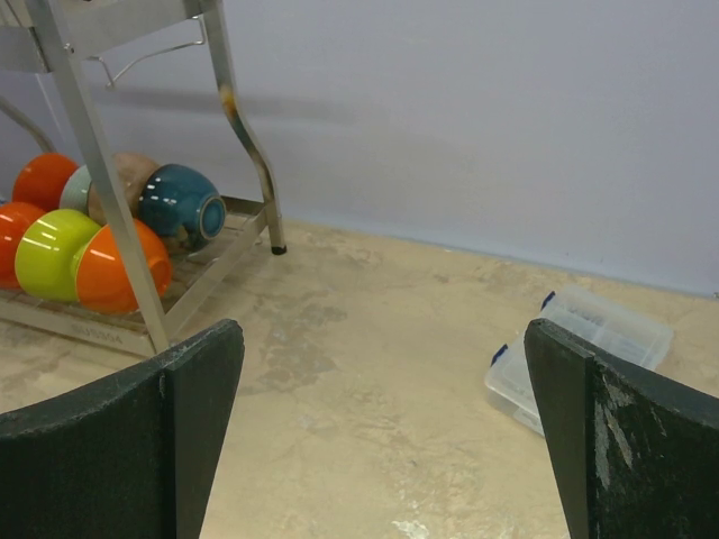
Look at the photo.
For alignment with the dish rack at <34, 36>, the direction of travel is left.
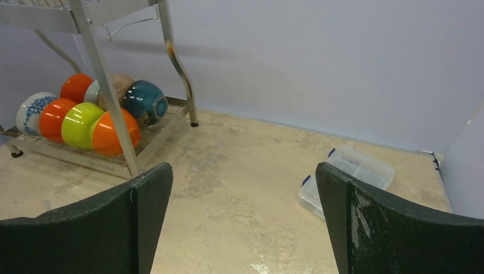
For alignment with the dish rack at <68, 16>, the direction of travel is left.
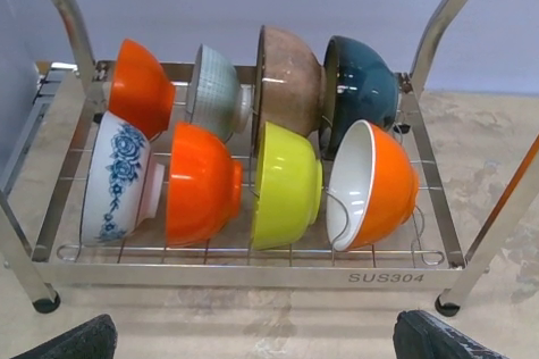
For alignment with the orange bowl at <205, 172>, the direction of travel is left.
